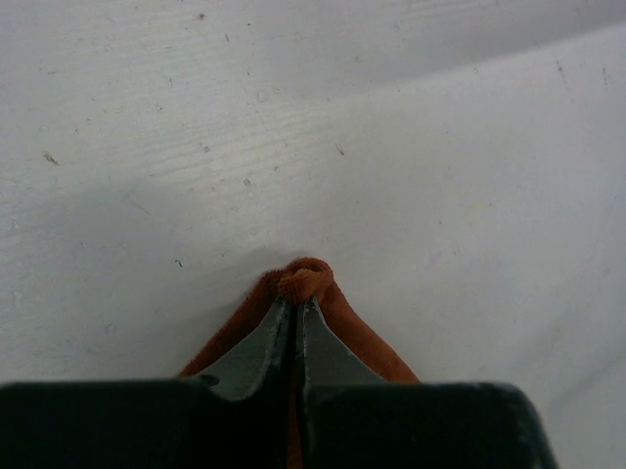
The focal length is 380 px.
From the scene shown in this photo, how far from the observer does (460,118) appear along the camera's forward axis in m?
0.191

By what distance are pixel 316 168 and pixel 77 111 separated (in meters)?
0.088

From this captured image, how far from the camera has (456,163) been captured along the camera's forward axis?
0.630ft

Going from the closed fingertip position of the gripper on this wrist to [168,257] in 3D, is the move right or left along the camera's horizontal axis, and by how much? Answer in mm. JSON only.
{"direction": "left", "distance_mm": 47}

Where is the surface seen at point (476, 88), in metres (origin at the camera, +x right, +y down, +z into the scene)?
(0.081, -0.077, 0.194)

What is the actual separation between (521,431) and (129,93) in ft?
0.479

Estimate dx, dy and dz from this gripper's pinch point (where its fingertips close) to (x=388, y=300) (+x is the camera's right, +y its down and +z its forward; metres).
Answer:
(0.041, 0.005, 0.032)

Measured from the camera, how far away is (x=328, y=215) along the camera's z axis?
16.5cm

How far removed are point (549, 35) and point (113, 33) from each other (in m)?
0.222

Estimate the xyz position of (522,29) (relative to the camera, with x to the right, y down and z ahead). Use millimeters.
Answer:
(111, -113, 205)

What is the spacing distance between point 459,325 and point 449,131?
0.100m

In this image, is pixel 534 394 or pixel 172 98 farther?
pixel 534 394

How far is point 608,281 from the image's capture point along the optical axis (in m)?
0.250

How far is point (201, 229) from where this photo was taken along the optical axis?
0.473ft

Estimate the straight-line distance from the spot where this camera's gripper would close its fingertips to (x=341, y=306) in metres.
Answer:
0.024

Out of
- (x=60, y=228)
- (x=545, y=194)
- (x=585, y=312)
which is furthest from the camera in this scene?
(x=585, y=312)

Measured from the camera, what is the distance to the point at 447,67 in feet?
0.610

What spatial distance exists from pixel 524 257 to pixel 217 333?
0.173 metres

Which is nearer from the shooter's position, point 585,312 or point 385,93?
point 385,93

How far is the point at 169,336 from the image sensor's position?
0.142 meters

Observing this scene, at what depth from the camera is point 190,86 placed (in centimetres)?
13.9

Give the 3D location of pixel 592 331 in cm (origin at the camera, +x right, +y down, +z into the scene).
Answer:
(17.8, 6.1, 24.6)

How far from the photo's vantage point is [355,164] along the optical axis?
0.554 ft

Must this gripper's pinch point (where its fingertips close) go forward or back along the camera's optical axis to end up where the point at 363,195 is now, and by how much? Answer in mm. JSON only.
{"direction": "forward", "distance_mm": 23}

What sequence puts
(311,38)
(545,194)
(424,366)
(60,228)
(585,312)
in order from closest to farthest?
(60,228) → (311,38) → (424,366) → (545,194) → (585,312)

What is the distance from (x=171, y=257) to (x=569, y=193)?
227mm
